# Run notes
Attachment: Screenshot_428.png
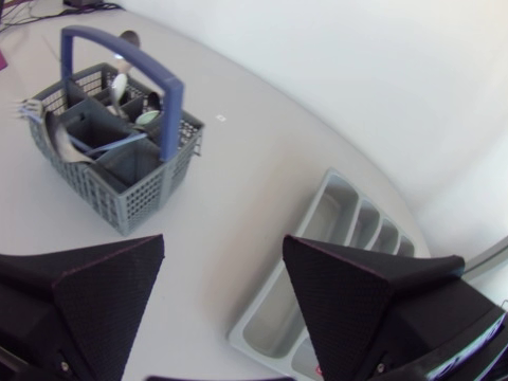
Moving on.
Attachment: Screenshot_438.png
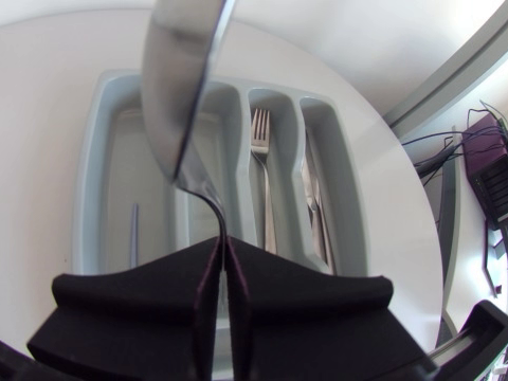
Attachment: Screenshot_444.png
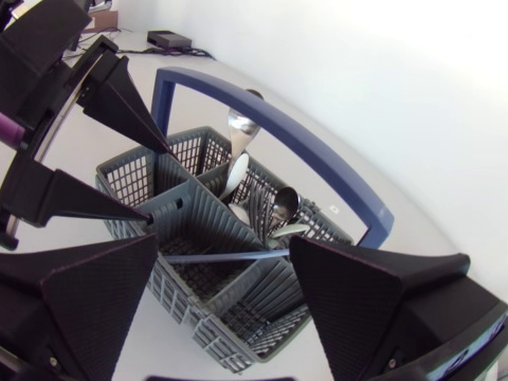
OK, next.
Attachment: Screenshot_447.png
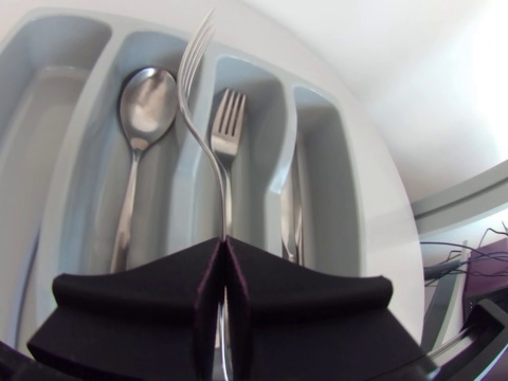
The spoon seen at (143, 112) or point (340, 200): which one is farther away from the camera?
point (340, 200)
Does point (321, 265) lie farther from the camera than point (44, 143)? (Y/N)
Y.
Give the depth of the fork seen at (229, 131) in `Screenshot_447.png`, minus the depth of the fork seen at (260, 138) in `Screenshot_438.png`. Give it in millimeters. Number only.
-99
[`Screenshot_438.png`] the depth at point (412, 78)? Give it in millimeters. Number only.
602
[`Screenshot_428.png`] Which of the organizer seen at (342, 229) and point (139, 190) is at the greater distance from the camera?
organizer seen at (342, 229)
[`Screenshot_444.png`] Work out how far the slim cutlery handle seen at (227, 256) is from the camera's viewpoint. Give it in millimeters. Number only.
195
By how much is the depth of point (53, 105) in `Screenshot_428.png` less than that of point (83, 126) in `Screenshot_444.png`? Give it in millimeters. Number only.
147
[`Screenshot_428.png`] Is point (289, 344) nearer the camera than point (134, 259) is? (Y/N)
N.
